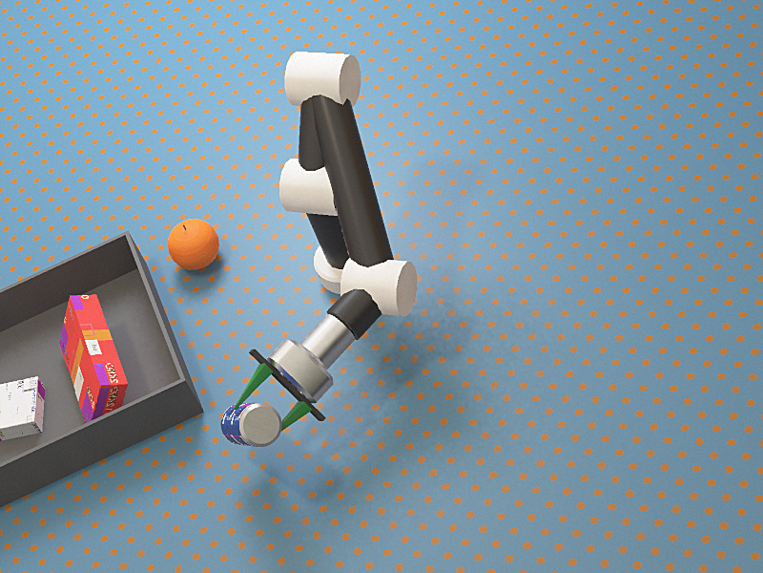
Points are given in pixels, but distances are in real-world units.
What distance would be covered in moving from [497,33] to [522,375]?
2.095ft

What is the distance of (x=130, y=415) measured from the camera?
2.319 m

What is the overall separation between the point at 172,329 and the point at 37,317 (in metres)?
0.218

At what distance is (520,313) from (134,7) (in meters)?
0.977

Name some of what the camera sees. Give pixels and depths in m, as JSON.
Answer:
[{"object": "box", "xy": [92, 358], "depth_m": 2.342}]

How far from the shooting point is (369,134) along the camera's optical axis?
8.562 feet

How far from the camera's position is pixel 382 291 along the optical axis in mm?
2225

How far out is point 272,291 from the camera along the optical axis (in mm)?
2467

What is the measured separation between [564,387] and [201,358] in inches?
20.20

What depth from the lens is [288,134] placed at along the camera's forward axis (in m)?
2.653

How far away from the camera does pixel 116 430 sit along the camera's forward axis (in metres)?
2.329

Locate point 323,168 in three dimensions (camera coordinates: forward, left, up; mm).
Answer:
(2292, 75, 153)

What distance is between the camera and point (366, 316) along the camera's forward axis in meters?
2.232

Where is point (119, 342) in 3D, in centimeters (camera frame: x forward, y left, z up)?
(247.6, 36.8, -7.8)

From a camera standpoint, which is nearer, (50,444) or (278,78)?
(50,444)

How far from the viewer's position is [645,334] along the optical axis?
226.3 centimetres
